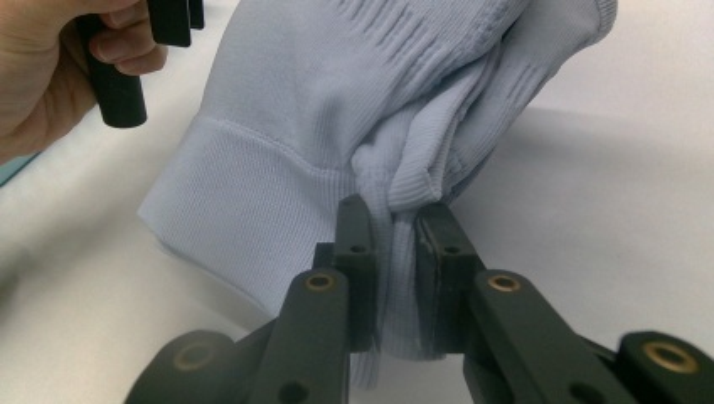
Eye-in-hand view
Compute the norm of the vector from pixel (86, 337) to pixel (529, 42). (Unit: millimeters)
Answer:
approx. 248 mm
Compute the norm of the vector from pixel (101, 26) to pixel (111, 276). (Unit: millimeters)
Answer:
approx. 139 mm
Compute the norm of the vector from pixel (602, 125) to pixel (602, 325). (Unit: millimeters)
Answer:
approx. 99 mm
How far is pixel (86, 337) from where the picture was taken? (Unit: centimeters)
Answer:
approx. 19.9 cm
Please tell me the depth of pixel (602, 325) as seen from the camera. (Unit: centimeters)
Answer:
approx. 13.3 cm
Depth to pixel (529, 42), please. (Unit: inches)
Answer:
approx. 3.8 in
